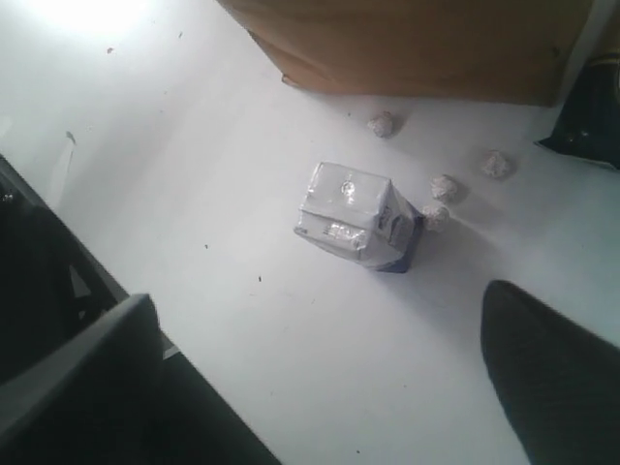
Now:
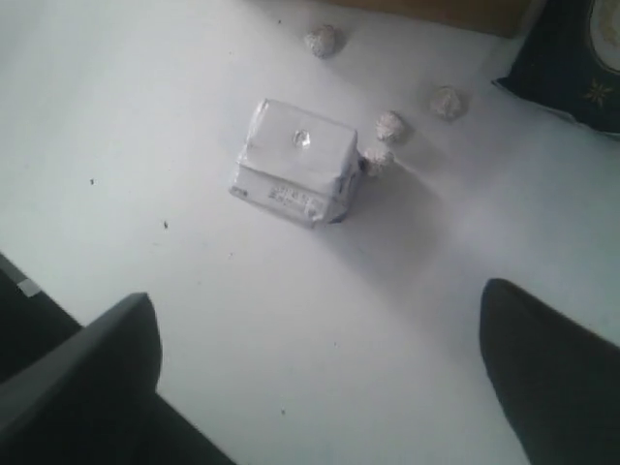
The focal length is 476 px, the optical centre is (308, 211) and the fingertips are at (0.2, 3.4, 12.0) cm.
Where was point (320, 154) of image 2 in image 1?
[362, 199]
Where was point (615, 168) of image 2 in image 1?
out of view
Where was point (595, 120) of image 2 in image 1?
out of view
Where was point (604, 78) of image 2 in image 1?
out of view
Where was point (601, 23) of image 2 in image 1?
out of view
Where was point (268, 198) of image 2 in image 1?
[323, 234]
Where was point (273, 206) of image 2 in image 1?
[326, 240]
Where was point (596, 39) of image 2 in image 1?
out of view
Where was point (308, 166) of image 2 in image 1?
[352, 208]
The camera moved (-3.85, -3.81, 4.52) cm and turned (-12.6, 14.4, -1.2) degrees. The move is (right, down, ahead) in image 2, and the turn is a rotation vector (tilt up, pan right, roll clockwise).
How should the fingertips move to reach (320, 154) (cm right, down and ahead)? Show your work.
Match in image 1: (362, 199)
Lens distortion: small
With the camera's turn undone = (362, 199) rotated by (12.6, -14.4, 1.2) degrees = (242, 91)
Disparity in x = 242 - 320 = -78 px
Pixels from centre = 242 - 308 = -66 px
Depth = (focal length * move right - pixels from centre * move ahead) / disparity = (476 * (-3.85) - (-66) * 4.52) / (-78) = (-1832.6 - (-298.32)) / (-78) = -1534.28 / (-78) = 19.7 cm
Right of the camera = (x - centre x) * depth / focal length = (320 - 308) * 19.7 / 476 = 0.5 cm
Down from the camera = (y - centre y) * depth / focal length = (154 - 211) * 19.7 / 476 = -2.4 cm
Offset = (right, down, depth) - fingertips = (0.5, -2.4, 19.7) - (0.2, 3.4, 12.0) = (0.3, -5.8, 7.7) cm
Is that point where the fingertips would close? no
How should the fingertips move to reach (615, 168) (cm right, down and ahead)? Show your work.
Match in image 1: out of view, so can't triangulate
Depth by eye ~ 27.9 cm
Right of the camera ~ 17.8 cm
Down from the camera ~ -2.5 cm
Offset = (right, down, depth) - fingertips = (17.8, -2.5, 27.9) - (0.2, 3.4, 12.0) = (17.6, -5.9, 15.9) cm
Is that point where the fingertips would close? no
